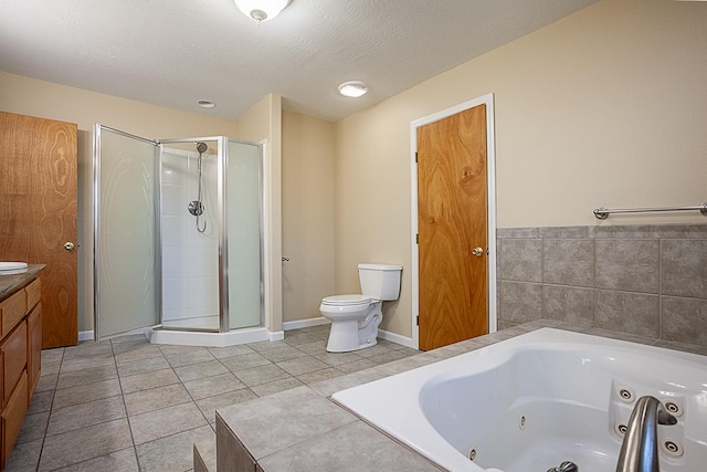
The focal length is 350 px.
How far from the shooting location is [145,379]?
7.70 ft

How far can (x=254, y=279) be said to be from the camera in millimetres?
3385

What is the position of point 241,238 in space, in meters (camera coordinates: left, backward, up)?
(1.07, -3.35, -0.02)

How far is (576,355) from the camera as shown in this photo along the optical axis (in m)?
1.48

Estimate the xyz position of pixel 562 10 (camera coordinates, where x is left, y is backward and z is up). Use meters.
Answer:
(-1.20, -2.01, 1.29)

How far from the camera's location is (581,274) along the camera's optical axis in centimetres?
197

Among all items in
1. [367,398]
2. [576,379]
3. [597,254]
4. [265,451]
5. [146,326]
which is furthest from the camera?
[146,326]

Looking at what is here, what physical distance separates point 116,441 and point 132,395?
545mm

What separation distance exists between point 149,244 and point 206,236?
550 mm

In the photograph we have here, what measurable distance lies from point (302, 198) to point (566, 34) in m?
2.65

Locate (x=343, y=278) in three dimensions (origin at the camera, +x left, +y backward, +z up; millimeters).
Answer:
(118, -3932, -471)

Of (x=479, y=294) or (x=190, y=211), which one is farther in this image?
(x=190, y=211)

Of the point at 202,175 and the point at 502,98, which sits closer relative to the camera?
the point at 502,98

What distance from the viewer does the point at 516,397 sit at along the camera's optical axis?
54.3 inches

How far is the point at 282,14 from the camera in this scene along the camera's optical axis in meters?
2.09

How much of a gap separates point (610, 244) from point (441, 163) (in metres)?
1.30

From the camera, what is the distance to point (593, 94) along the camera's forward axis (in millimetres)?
1942

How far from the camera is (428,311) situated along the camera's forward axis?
9.50ft

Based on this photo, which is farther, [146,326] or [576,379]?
[146,326]

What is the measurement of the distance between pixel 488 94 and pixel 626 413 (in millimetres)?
2020

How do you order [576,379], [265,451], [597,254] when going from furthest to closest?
[597,254]
[576,379]
[265,451]

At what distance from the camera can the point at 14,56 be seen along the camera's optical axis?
2.63 meters

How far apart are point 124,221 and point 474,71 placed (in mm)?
3123
